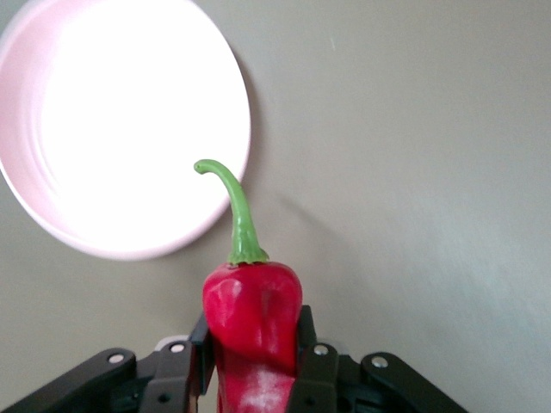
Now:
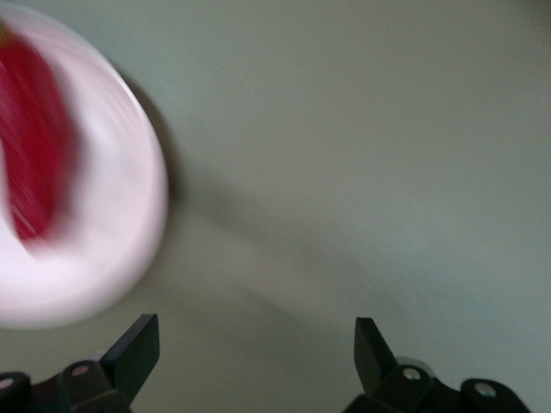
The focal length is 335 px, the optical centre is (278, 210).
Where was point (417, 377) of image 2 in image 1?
on the gripper
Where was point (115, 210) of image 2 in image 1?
[198, 151]
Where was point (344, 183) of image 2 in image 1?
[422, 137]
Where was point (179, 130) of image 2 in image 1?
[261, 78]
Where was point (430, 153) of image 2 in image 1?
[518, 108]
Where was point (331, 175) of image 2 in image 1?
[409, 128]
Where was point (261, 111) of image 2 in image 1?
[341, 61]
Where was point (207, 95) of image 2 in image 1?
[290, 45]
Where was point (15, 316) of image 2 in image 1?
[104, 245]
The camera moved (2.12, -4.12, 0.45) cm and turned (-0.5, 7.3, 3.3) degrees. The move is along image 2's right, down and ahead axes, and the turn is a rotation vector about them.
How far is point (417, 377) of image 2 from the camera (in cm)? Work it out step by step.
In image 1: it moves with the camera, so can't triangulate
Depth by eye: about 10.2 cm
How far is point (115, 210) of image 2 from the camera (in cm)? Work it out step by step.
In image 1: (198, 151)
Lens distortion: small
With the camera's turn undone = (198, 151) rotated by (0.5, -7.3, -3.3) degrees = (148, 152)
Disparity in y = 152 - 210 = -58 px
Pixels from centre = 152 - 210 = -58 px
Depth = (focal length * move down - pixels from centre * move ahead) / disparity = (335 * (-4.12) - (-58) * 0.45) / (-58) = (-1380.2 - (-26.1)) / (-58) = -1354.1 / (-58) = 23.3 cm
